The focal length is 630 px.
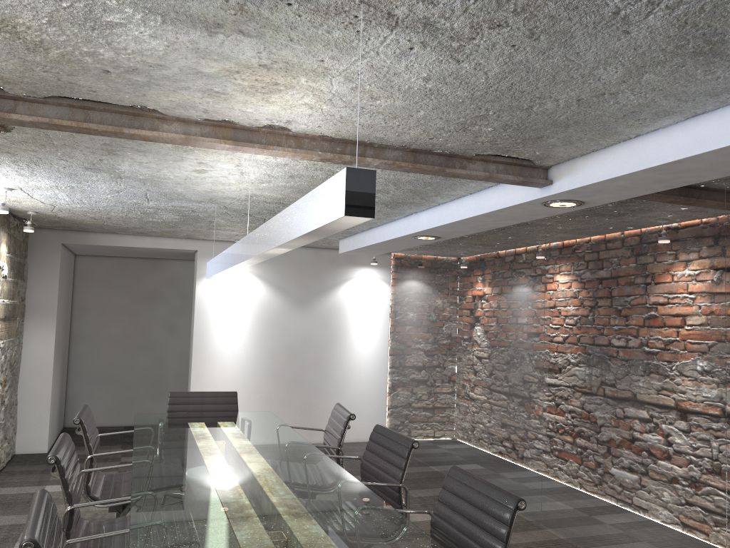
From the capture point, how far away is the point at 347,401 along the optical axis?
706cm

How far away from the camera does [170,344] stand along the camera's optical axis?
7.76 meters

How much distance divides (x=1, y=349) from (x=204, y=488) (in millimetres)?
3447

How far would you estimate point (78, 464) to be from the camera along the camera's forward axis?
111 inches

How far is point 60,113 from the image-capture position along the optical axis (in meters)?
2.34

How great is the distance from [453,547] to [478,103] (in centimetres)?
157

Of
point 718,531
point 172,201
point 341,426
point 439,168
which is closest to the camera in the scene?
point 439,168

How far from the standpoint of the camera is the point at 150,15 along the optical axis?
161 centimetres

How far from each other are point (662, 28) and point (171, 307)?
7025 millimetres

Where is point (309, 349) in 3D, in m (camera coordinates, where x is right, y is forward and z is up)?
(-0.61, 6.95, -0.83)

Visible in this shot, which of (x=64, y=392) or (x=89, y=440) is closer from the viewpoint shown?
(x=89, y=440)

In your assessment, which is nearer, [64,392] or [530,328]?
[530,328]

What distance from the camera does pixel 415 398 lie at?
6.49 metres

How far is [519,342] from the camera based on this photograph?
4.78 metres

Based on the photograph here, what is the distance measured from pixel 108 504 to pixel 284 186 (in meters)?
1.95

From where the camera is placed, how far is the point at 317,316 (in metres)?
7.00

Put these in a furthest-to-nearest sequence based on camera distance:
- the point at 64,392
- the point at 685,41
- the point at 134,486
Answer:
the point at 64,392 → the point at 134,486 → the point at 685,41

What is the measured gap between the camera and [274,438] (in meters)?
3.52

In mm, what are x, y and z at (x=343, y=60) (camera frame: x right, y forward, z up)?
(-64, 1856, 627)

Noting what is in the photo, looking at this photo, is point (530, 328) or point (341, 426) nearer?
point (341, 426)

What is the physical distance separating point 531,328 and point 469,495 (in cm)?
256

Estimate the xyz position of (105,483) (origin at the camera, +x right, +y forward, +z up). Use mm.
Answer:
(-1446, 3528, -1168)

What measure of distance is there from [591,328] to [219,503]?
2.67 meters
